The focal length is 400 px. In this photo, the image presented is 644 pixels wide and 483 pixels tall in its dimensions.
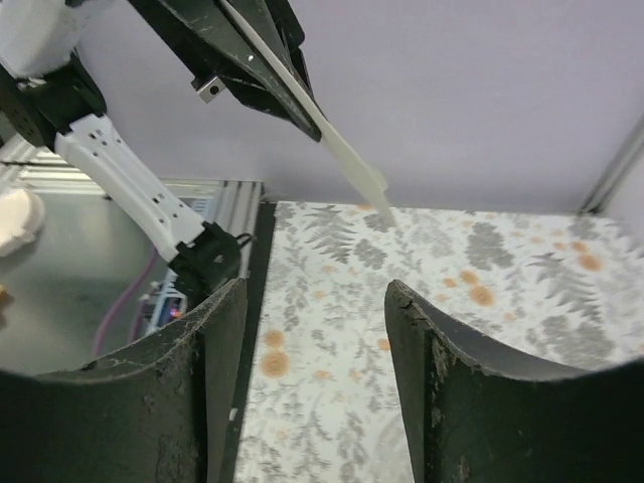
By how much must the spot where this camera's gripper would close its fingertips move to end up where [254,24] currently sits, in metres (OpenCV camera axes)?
(-0.031, -0.128, 0.048)

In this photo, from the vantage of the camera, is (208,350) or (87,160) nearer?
(208,350)

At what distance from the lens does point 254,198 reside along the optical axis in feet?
2.62

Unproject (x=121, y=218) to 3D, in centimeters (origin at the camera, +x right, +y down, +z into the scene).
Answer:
(-37.6, -4.5, 74.0)

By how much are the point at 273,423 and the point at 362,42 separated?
583 mm

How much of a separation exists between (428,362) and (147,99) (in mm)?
759

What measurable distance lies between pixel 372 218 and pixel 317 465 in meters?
0.45

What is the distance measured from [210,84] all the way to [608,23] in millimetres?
675

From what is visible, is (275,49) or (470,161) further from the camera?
(470,161)

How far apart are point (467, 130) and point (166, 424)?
30.70 inches

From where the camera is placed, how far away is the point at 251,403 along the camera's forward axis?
0.52 metres

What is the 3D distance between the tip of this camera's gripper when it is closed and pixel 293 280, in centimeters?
51.4

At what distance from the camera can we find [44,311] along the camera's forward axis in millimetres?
593

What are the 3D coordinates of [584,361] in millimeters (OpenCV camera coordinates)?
(389, 175, 575)

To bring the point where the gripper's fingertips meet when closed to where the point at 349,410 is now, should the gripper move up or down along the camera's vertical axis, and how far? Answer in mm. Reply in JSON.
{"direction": "down", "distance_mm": 201}

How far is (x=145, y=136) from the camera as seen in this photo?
764 millimetres

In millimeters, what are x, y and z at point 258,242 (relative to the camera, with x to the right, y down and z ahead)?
(-113, -2, 720)

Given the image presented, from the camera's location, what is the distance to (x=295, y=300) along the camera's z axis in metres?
0.63

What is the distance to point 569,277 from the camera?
0.69 m

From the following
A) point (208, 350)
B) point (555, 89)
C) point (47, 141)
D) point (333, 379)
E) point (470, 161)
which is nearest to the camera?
point (208, 350)

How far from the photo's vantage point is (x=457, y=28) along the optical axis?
2.025ft

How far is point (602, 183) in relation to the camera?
81.8 cm

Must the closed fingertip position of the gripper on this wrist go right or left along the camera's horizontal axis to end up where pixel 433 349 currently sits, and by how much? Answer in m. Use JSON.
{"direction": "right", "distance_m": 0.028}

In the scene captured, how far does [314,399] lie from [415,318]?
0.46 m

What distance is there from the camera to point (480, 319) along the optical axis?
0.62 metres

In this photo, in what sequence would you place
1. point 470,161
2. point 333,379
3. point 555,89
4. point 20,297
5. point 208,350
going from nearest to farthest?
point 208,350
point 333,379
point 20,297
point 555,89
point 470,161

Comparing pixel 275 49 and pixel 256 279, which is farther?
pixel 256 279
